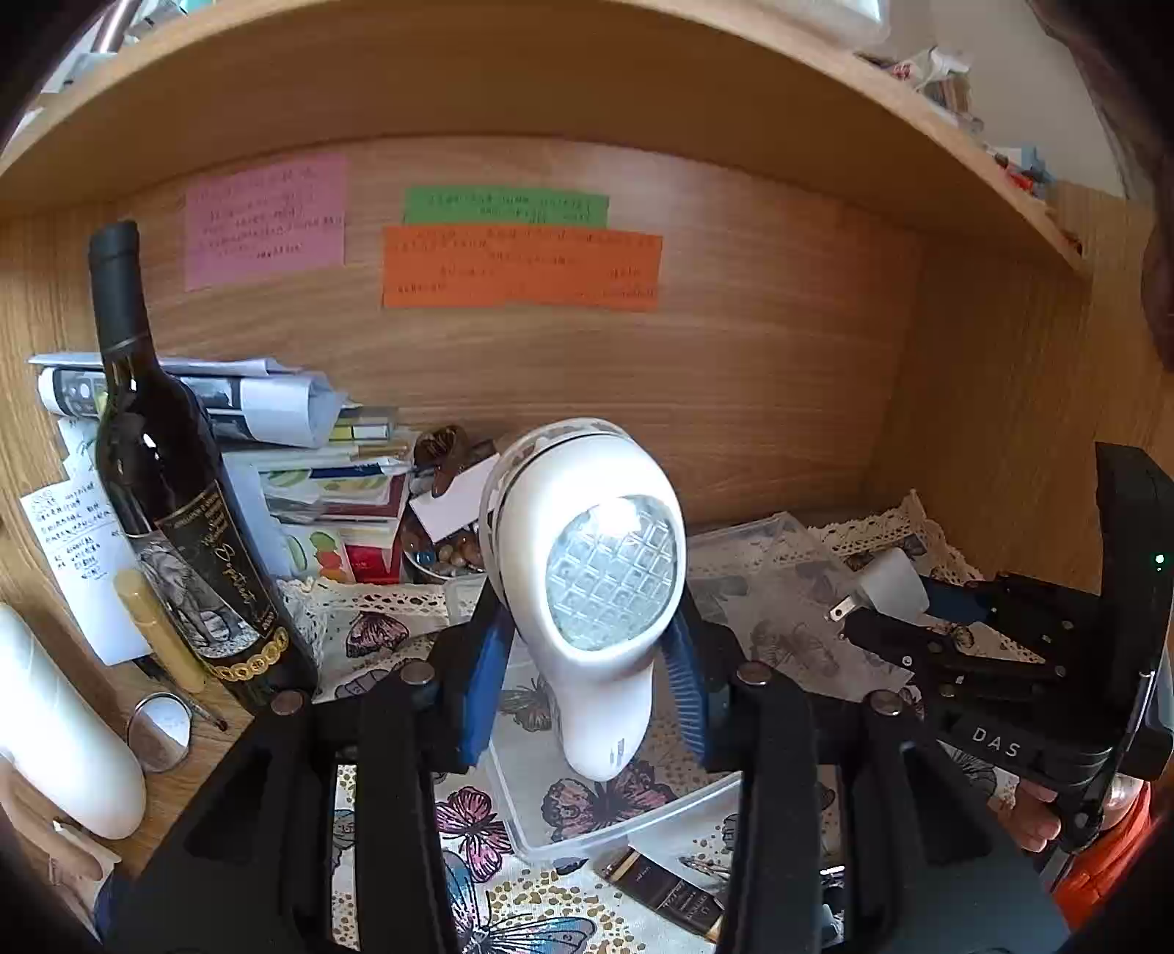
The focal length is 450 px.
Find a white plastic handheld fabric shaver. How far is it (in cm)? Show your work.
Location: (593, 587)
Edges: (516, 628), (684, 556)
Span in the image = √((684 - 516)² + (628 - 556)²) = 183 px
True span ≈ 4.3 cm
Depth = focal length × true span / span in the image = 450 × 4.3 / 183 = 10.6 cm
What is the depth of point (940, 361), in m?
0.359
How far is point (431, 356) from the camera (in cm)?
31.7
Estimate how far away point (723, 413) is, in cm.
40.4
